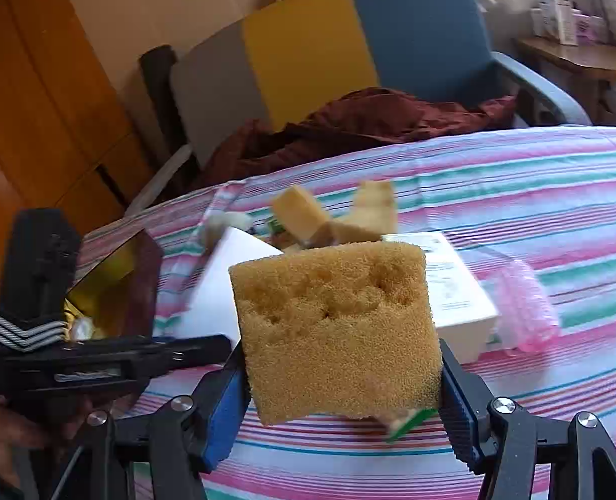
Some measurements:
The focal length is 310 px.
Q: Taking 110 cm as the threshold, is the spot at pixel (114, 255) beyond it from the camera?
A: no
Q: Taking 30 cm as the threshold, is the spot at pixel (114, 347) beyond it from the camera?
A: no
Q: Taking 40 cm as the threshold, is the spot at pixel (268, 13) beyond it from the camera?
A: yes
